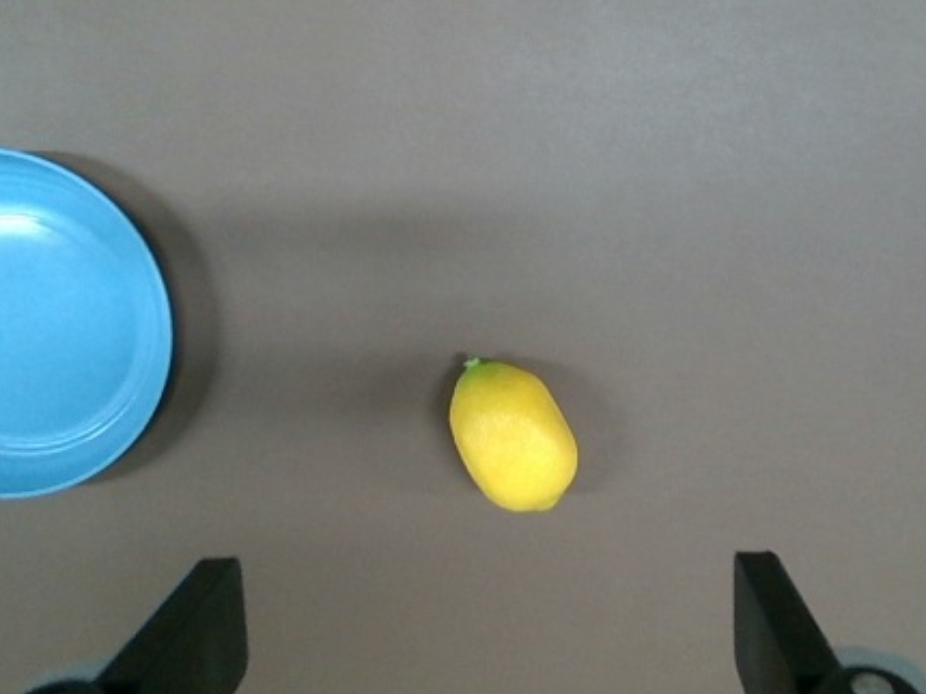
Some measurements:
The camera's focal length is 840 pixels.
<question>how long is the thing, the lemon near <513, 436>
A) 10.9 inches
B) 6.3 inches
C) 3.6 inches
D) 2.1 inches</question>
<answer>C</answer>
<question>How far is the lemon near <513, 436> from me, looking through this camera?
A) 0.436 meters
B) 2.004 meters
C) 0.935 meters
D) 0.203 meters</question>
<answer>A</answer>
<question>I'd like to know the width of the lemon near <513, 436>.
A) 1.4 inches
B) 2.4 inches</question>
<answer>B</answer>
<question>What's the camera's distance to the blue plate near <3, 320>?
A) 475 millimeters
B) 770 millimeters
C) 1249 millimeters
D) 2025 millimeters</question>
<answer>A</answer>
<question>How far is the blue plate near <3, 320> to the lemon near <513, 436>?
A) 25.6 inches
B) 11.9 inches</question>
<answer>B</answer>
